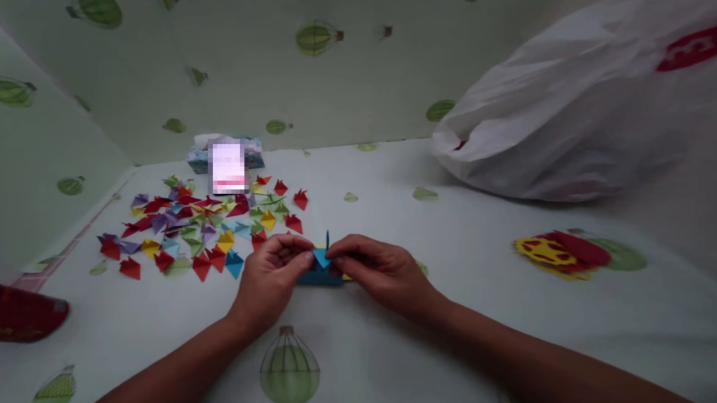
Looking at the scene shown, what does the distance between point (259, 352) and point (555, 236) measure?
1.481 feet

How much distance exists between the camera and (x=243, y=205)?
1.291 ft

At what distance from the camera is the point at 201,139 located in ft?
1.471

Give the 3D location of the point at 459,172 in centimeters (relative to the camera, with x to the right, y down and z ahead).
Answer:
(17.2, -7.0, 50.5)

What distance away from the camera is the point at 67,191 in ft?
0.995

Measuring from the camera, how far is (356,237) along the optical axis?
0.243 meters

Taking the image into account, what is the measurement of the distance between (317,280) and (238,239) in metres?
0.161

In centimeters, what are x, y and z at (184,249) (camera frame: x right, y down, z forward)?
(-28.4, 10.8, 31.2)

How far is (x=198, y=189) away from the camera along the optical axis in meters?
0.437

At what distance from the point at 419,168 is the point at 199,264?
51.5 cm

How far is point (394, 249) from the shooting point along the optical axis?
0.241 metres

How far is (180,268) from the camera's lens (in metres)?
0.285

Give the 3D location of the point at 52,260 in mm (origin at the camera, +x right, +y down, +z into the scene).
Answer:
(-523, 141, 248)

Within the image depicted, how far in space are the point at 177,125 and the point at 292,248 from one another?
1.626ft

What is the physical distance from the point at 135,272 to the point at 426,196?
531 mm

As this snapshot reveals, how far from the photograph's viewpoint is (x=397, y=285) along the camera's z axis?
0.229 metres

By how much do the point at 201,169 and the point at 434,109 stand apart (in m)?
0.580

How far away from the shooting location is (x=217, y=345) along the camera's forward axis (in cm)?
17.3
